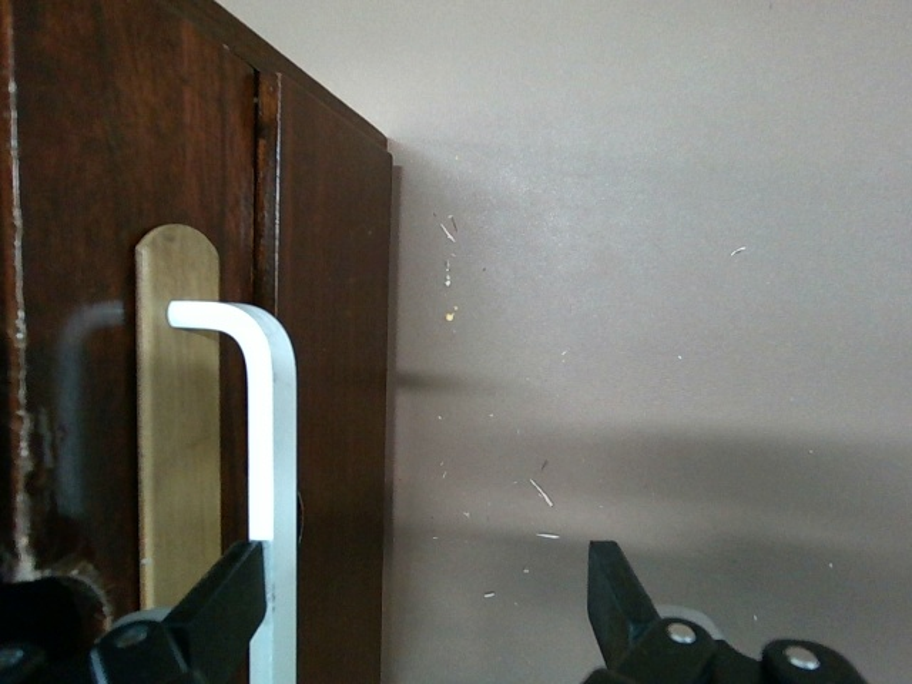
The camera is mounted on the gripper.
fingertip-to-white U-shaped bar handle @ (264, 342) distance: 3 in
